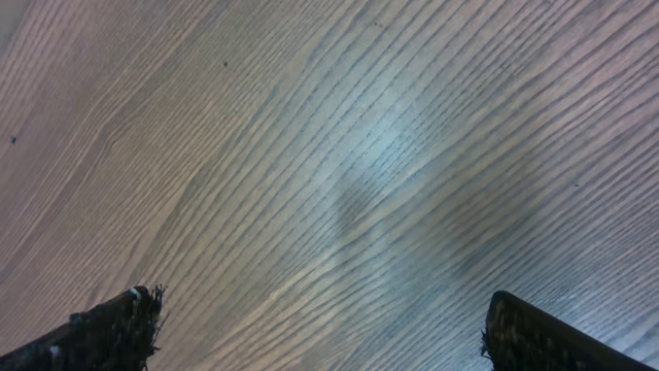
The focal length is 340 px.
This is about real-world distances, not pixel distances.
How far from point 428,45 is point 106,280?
356mm

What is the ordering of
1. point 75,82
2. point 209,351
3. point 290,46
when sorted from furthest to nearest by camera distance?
point 75,82, point 209,351, point 290,46

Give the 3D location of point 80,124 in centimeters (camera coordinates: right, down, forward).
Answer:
(-24.1, -5.8, 32.4)

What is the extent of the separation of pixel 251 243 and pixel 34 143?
0.868ft

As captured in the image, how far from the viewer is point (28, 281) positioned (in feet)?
1.159

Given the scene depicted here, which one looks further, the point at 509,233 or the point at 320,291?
the point at 320,291

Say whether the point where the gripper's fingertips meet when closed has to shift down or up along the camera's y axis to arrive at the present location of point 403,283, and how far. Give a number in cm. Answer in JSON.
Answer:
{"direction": "down", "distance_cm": 3.9}

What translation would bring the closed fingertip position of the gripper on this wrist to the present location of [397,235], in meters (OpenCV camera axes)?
(0.053, 0.003, 0.150)

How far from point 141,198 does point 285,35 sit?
7.71 inches

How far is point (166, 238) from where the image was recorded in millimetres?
302

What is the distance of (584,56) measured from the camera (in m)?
0.208

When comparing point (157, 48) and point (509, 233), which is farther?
point (157, 48)

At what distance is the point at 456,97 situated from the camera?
0.230 meters

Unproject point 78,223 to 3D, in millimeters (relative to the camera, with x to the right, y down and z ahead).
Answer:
(-247, 39, 331)

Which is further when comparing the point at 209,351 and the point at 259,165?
the point at 209,351

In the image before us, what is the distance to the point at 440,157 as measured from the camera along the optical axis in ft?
0.769

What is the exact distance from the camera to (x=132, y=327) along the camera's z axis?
0.081 m

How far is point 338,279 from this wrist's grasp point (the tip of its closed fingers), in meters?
0.169

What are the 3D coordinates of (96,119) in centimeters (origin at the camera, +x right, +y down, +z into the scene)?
(-22.1, -6.2, 31.9)

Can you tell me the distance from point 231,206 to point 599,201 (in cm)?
26.4

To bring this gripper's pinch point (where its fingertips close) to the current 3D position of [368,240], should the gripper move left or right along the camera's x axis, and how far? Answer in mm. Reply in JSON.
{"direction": "right", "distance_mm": 31}

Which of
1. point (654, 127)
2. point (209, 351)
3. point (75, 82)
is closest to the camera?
point (654, 127)

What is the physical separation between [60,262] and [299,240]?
26.5 cm

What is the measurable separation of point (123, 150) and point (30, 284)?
191mm

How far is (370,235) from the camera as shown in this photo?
25.1 cm

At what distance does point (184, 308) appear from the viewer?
300 mm

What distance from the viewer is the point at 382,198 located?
0.247 metres
